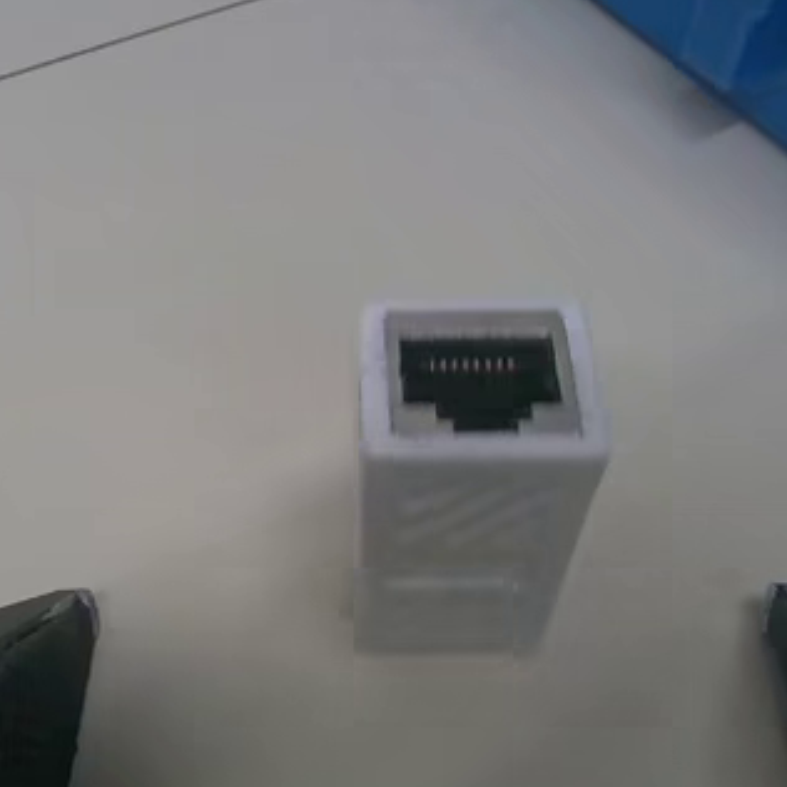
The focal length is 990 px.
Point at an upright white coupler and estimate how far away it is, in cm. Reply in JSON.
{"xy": [481, 471], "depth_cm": 8.1}
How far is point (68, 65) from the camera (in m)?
0.17
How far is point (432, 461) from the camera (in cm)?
7.9
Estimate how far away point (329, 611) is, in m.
0.10
